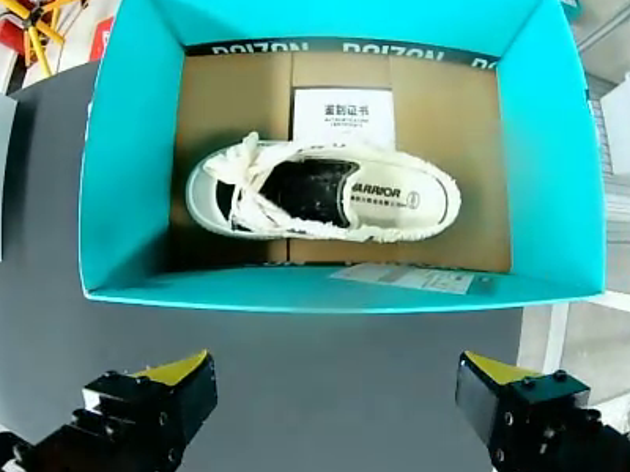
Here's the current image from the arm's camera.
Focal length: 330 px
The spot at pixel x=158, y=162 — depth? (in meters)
Its depth is about 0.320 meters.
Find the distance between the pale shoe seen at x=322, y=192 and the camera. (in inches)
10.7 inches from the camera.
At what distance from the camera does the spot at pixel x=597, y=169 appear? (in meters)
It's 0.186 meters away.
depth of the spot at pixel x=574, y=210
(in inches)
About 8.7 inches from the camera.
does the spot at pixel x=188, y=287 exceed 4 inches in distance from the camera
Yes
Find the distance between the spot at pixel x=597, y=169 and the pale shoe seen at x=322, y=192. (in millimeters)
Somewhere around 232 millimeters.
